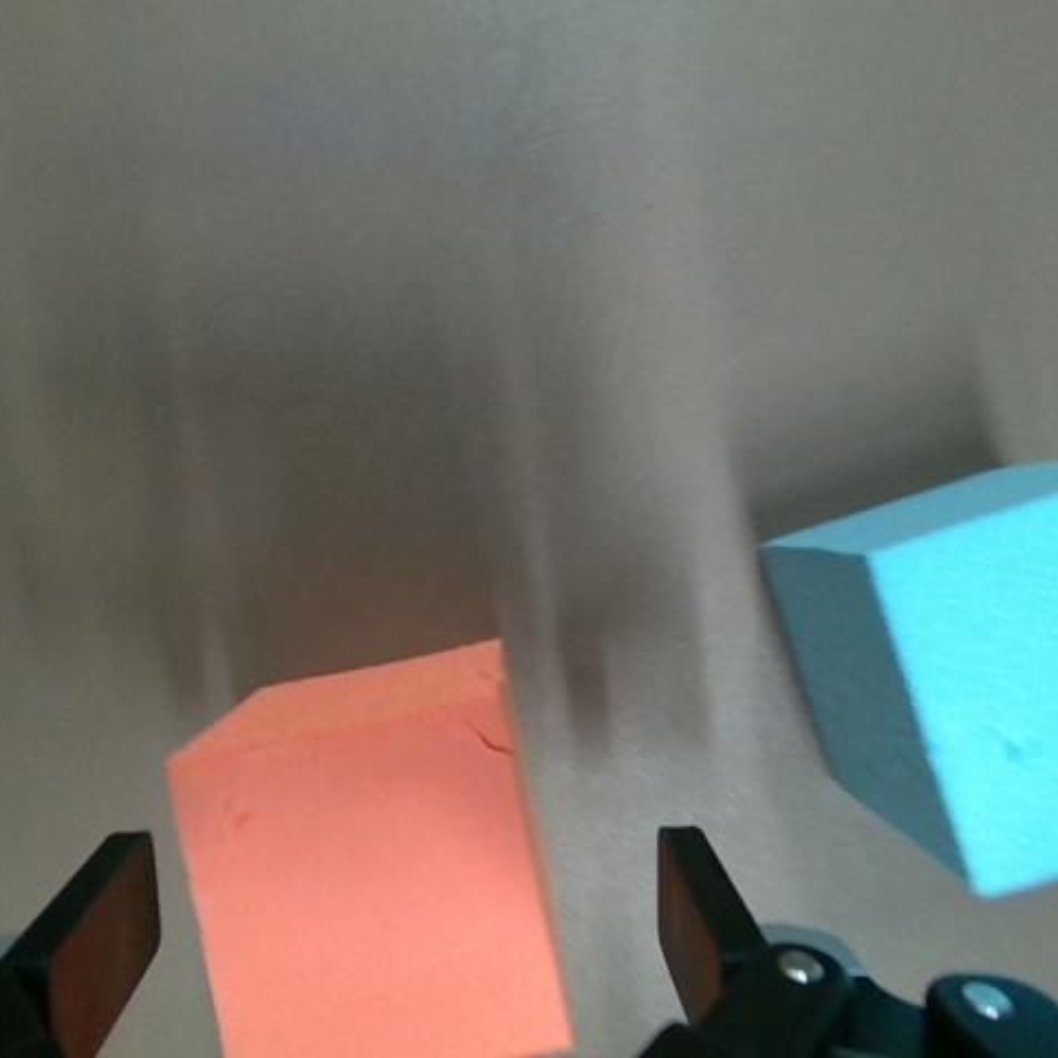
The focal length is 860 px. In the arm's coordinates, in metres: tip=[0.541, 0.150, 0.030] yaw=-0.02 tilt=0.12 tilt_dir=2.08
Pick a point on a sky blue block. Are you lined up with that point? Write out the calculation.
Sky blue block: at (977, 618)
Spot straight below the gripper: (409, 842)
Error right in the image: about 0.094 m
Error up in the image: about 0.046 m
Image right, in the arm's axes = (cos(yaw), sin(yaw)) = (cos(-0.02), sin(-0.02)) = (1.000, -0.020)
Image up, in the arm's axes = (-sin(yaw), cos(yaw)) = (0.020, 1.000)
Move = error right * image right + error up * image up = 0.094 * (1.000, -0.020) + 0.046 * (0.020, 1.000) = (0.095, 0.044) m
Goal = tip + move = (0.541, 0.150) + (0.095, 0.044) = (0.636, 0.194) m
Distance to move = sqrt(0.095^2 + 0.044^2) = 0.105 m
Lined up (within 0.02 m)? 0.105 >= 0.02, so no
